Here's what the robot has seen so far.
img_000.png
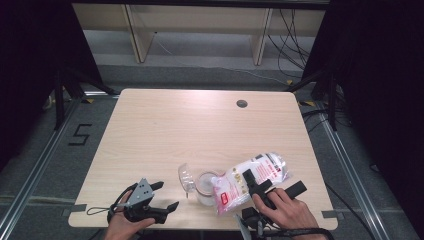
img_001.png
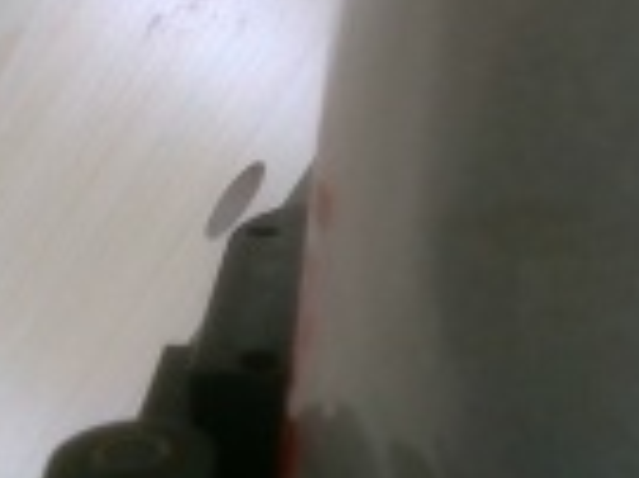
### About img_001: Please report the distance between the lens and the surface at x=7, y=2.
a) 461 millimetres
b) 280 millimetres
b

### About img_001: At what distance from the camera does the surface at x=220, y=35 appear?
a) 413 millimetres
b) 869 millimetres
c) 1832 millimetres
a

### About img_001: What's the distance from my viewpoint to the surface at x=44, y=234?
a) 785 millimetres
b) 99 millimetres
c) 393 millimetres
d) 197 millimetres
c

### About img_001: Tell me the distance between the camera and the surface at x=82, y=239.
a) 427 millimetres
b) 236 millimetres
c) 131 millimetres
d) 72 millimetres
a

